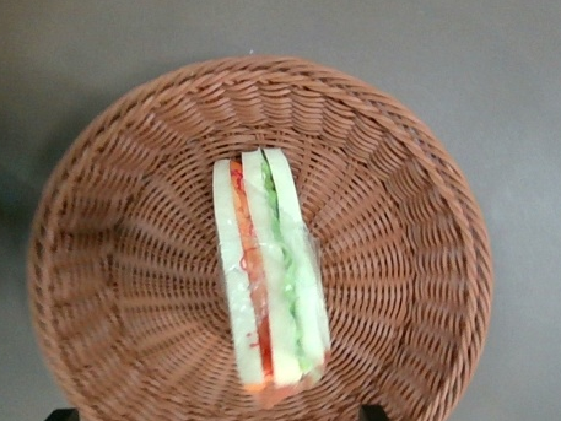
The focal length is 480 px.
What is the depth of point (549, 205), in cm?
33.6
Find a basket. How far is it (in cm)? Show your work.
Location: (112, 248)
Edge pixels: (69, 398), (451, 159)
Apparent span = √((451 − 69)² + (398 − 159)²) = 451 px
True span ≈ 28.7 cm
Depth = focal length × true span ÷ apparent span = 480 × 28.7 ÷ 451 = 30.5 cm
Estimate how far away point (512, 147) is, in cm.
32.9
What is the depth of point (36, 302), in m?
0.303
